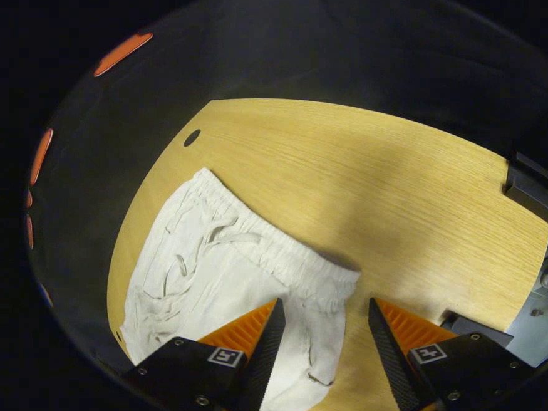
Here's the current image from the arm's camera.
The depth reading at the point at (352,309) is 5.4 inches.
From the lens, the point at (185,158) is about 15.7 inches away.
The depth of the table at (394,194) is 6.4 inches.
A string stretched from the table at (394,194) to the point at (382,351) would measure 6.0 inches.
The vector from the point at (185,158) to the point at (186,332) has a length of 14.4 inches.
